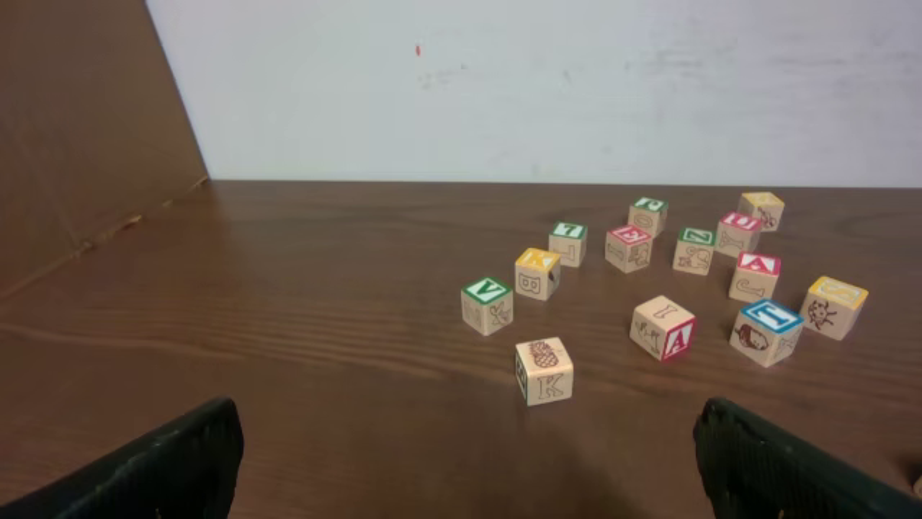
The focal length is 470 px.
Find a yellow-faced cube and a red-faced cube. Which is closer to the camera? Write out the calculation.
Yellow-faced cube: at (833, 302), depth ≈ 32.7 cm
Red-faced cube: at (738, 225), depth ≈ 42.4 cm
Comparison: 32.7 < 42.4
Answer: yellow-faced cube
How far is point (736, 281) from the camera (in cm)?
37.5
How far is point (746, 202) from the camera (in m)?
0.471
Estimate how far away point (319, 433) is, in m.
0.298
